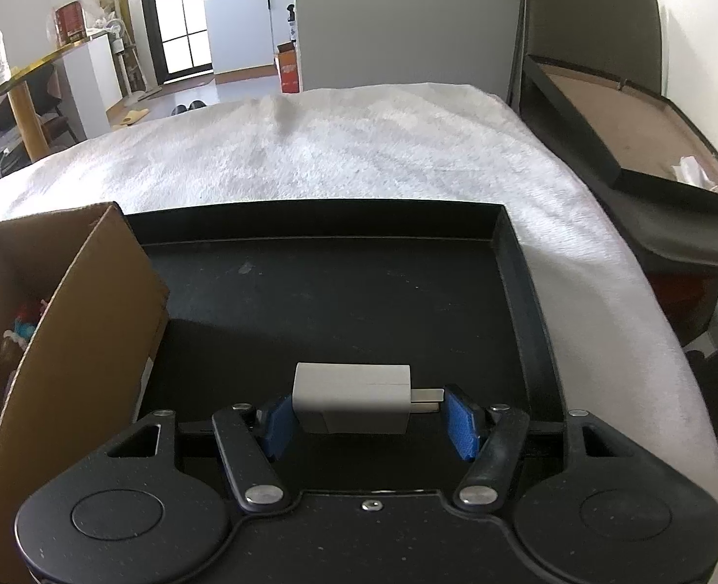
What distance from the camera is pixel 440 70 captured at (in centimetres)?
128.3

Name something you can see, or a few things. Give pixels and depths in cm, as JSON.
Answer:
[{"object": "dark open case", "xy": [621, 122], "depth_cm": 43.6}, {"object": "white plug charger", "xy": [353, 396], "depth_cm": 11.9}, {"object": "black tray", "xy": [514, 259], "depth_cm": 21.7}]

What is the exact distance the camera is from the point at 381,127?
1.370 ft

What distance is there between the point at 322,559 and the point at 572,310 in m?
0.232

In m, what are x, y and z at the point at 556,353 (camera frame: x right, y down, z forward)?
(0.120, 0.037, 0.196)

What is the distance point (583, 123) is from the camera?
1.271ft

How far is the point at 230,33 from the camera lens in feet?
6.378

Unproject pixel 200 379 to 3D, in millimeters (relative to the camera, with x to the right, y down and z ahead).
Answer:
(-93, 50, 194)

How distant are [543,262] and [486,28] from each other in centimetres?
142.5

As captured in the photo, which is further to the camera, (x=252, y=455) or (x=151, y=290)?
(x=151, y=290)

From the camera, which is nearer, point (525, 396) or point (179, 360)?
point (525, 396)

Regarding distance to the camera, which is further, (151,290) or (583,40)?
(583,40)

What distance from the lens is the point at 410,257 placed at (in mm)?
252

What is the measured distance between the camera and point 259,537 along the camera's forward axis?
4.5 centimetres

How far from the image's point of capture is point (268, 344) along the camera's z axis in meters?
0.209

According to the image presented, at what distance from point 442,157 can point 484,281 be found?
0.181 meters

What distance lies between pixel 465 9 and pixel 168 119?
1227 mm

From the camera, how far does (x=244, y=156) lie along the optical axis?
1.304 ft
